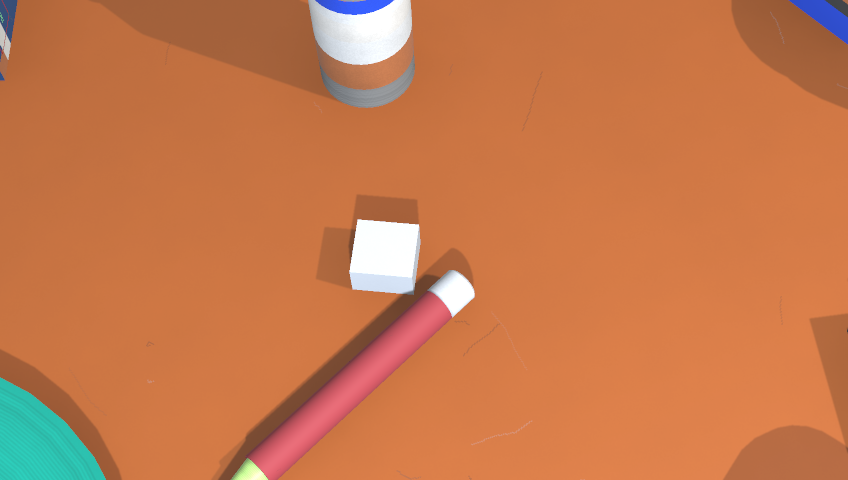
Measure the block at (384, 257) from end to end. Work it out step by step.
Real span ~ 3.0 cm
Edge pixels: (381, 291), (388, 222)
Span in pixels = sqrt((388 - 381)**2 + (291 - 222)**2) = 69 px
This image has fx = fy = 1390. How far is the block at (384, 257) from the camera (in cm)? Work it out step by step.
Depth = focal length * real span / span in pixels = 1390 * 3.0 / 69 = 60.4 cm
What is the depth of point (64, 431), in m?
0.560
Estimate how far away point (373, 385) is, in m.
0.570
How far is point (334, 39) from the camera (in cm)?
60.3
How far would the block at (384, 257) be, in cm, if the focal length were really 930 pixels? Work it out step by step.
Depth = focal length * real span / span in pixels = 930 * 3.0 / 69 = 40.4 cm
